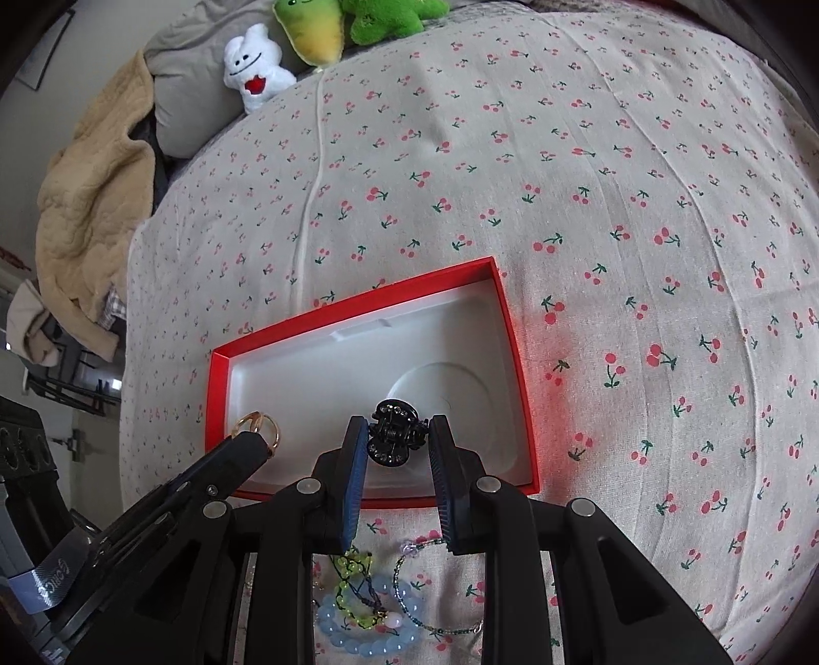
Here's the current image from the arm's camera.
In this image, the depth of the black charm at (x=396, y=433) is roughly 12 cm.
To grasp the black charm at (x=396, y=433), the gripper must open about 3 cm.
